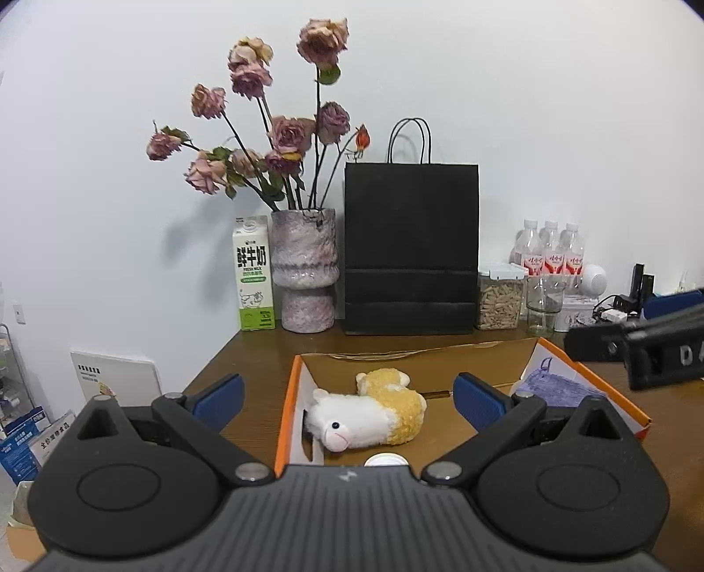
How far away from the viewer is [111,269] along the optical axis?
0.765 metres

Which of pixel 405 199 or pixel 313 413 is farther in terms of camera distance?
pixel 405 199

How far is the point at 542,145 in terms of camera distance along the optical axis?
2.030ft

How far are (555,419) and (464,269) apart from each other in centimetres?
54.2

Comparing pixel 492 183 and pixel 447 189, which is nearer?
pixel 447 189

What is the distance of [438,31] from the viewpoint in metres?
0.564

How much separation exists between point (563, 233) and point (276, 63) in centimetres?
78.5

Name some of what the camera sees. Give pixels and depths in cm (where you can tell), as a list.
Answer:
- milk carton (252, 272): 63.9 cm
- black paper bag (411, 246): 59.7 cm
- white bottle cap (386, 460)
- brown table (259, 352): 56.6 cm
- purple knitted pouch (560, 390): 25.8 cm
- plush toy (365, 416): 29.6 cm

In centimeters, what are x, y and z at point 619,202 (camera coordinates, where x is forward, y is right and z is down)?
(63.0, 72.1, -24.5)

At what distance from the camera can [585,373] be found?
0.299m

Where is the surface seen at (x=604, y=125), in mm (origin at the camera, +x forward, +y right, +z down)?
(580, 671, -444)

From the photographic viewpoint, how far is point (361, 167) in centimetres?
57.6

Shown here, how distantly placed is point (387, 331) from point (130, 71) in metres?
0.996

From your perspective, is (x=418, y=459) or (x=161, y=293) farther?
(x=161, y=293)

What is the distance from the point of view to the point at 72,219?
0.733 meters

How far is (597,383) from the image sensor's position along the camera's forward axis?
0.276 metres

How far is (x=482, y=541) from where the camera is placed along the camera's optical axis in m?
0.038

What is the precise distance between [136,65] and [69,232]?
0.549 metres
